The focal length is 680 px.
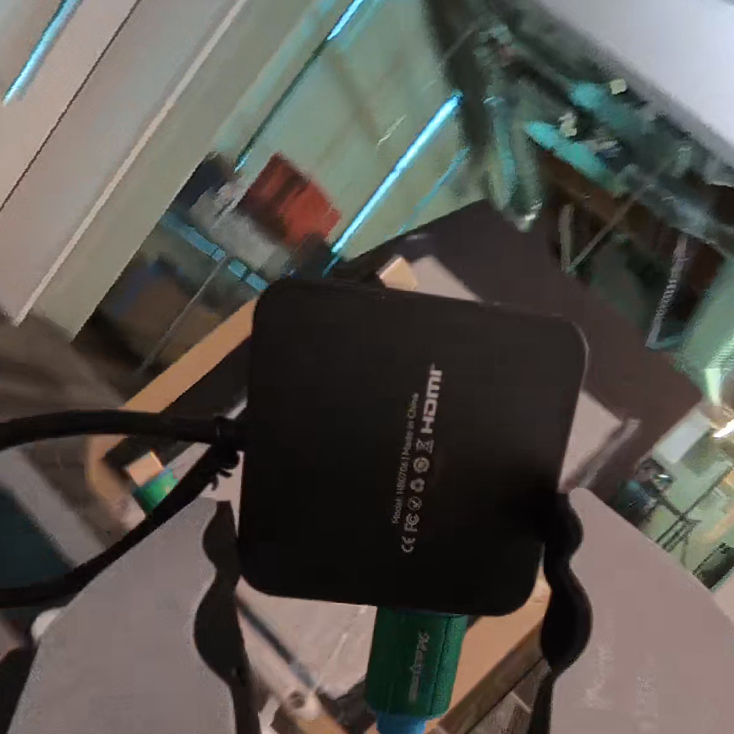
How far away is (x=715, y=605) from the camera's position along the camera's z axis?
0.089 m

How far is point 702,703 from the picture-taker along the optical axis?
7.1 centimetres

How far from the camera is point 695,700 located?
0.234 feet

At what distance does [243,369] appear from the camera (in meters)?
0.558

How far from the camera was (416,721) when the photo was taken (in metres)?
0.127

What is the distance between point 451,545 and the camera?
12.6 cm

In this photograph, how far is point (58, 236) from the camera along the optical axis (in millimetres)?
3428
